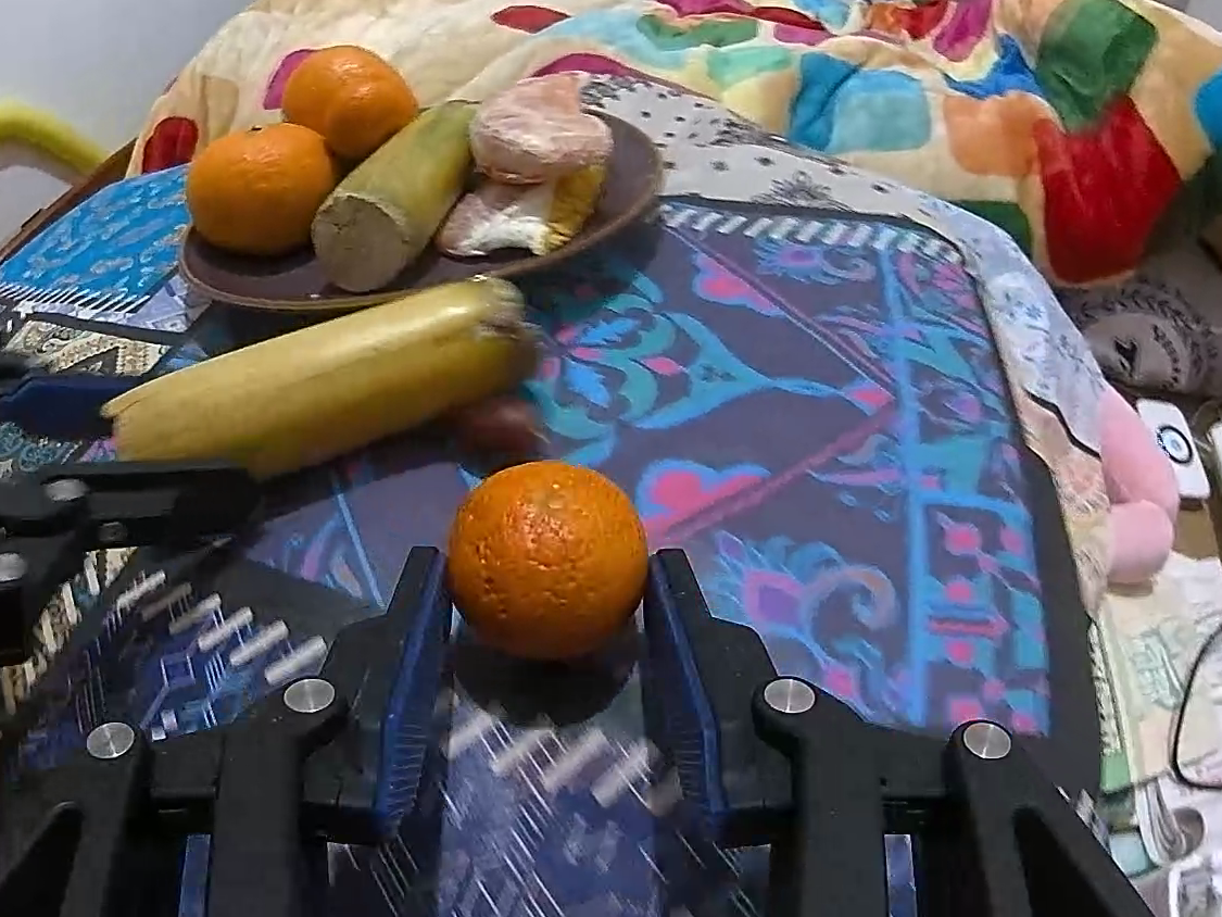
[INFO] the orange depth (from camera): 10.6 cm
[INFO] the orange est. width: 3.5 cm
